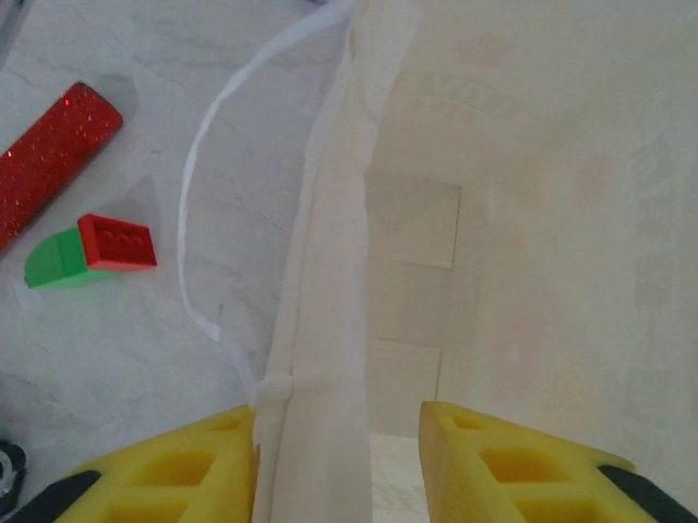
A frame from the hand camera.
Moving the white paper bag at pixel (545,218) horizontally to reach the red-and-green brick at pixel (93,251): right or left? Answer: Left
Moving 9 cm along the pointing direction, do the gripper's fingertips undershoot the red-and-green brick at pixel (93,251)? (Y/N) Answer: Y
